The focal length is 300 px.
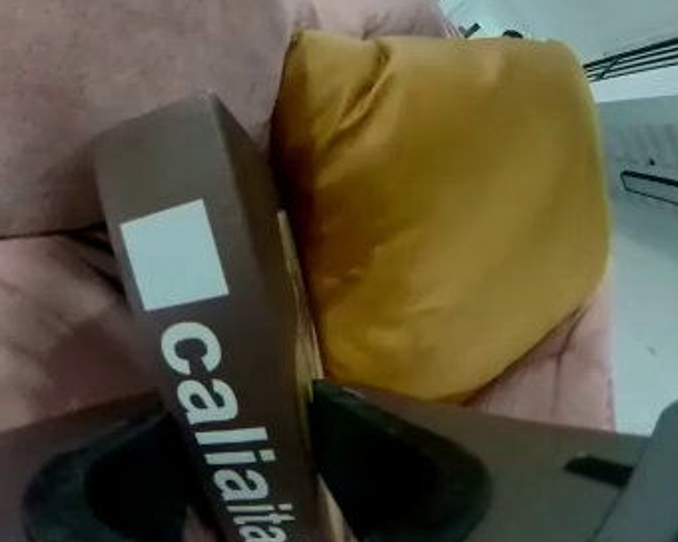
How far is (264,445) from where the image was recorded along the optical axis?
76 millimetres

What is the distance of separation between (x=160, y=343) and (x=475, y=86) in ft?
0.85

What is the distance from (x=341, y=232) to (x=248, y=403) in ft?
0.49

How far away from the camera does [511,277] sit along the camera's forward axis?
10.67 inches

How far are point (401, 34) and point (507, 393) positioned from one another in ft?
1.55

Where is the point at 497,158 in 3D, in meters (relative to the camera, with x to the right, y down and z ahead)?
(0.127, -0.084, 0.226)

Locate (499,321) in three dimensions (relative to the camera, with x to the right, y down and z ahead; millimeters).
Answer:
(150, 48, 282)

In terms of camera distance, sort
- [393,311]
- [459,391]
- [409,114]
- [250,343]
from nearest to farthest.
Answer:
[250,343] < [409,114] < [393,311] < [459,391]

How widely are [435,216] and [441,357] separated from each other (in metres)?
0.12

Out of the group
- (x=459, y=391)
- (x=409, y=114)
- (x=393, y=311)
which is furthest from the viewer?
(x=459, y=391)

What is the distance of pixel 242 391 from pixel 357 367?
0.18 m

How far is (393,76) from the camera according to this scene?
0.18 m

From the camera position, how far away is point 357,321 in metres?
0.23

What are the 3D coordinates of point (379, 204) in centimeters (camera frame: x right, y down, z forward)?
(2.7, -4.3, 19.8)

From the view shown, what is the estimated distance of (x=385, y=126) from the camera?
18.4 centimetres

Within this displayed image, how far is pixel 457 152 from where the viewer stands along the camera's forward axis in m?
0.21

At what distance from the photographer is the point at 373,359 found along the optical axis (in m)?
0.24

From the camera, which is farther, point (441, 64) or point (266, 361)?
point (441, 64)

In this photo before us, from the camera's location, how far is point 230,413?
72mm

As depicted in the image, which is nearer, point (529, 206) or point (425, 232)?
point (425, 232)

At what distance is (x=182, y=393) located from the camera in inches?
2.67

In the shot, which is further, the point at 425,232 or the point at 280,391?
the point at 425,232

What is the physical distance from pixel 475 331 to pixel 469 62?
219mm
